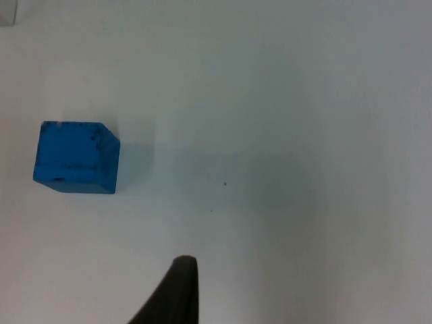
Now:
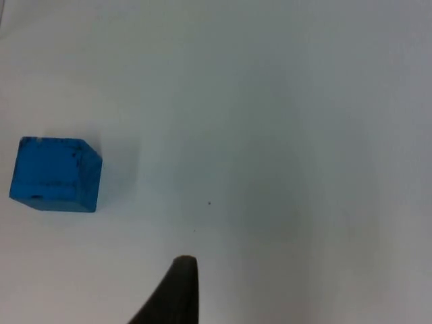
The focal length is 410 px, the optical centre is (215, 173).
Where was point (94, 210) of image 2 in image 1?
[113, 192]
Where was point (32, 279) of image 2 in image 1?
[56, 258]
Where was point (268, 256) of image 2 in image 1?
[282, 236]
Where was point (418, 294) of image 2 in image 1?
out of view
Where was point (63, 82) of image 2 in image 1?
[80, 66]
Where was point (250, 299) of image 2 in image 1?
[265, 277]
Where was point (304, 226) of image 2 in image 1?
[319, 206]
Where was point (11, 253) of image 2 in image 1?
[35, 233]
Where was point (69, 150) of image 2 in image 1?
[88, 134]
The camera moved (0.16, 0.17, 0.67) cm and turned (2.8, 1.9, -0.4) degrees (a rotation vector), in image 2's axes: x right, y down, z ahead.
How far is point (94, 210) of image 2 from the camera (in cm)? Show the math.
In image 1: (113, 192)
Lens distortion: small
Corrected for the turn = (113, 192) rotated by (-2.8, -1.9, 0.4) degrees = (98, 212)
Disparity in x = 98 − 94 = 4 px, too small to triangulate
Estimated depth ≈ 35.4 cm
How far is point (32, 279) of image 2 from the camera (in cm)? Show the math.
In image 1: (56, 258)
Lens distortion: small
Corrected for the turn = (56, 258) rotated by (-2.8, -1.9, 0.4) degrees = (38, 279)
Disparity in x = 38 − 32 = 6 px, too small to triangulate
Estimated depth ≈ 34.1 cm
